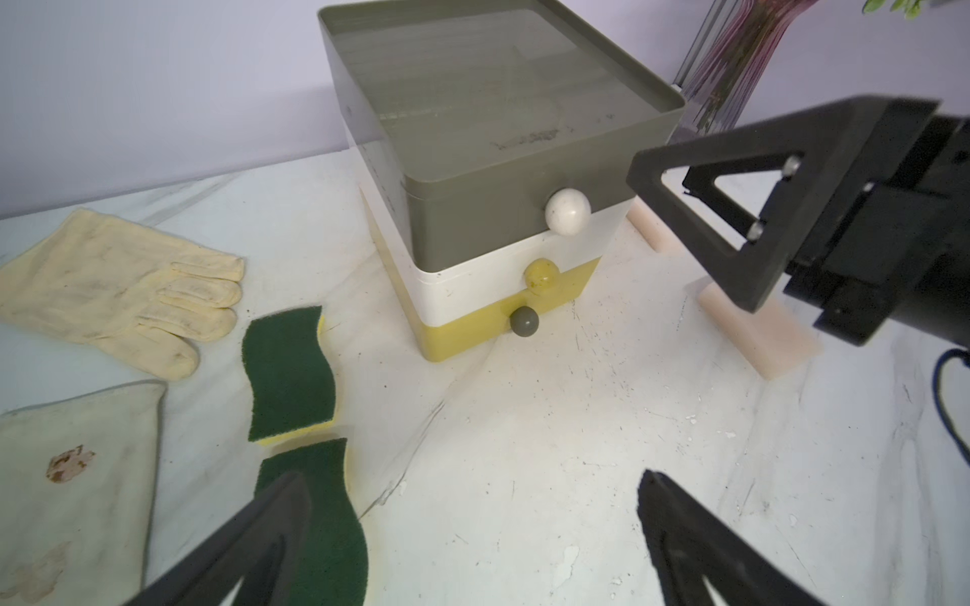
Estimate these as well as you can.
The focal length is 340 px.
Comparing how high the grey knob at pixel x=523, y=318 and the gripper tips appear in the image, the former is higher.
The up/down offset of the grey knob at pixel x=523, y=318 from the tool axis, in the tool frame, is 78 millimetres down.
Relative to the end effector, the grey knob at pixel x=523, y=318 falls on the right.
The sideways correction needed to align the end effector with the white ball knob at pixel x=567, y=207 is 57 millimetres to the right.
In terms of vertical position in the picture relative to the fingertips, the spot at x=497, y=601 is further down.
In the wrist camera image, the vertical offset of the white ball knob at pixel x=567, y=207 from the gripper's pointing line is 39 millimetres up.
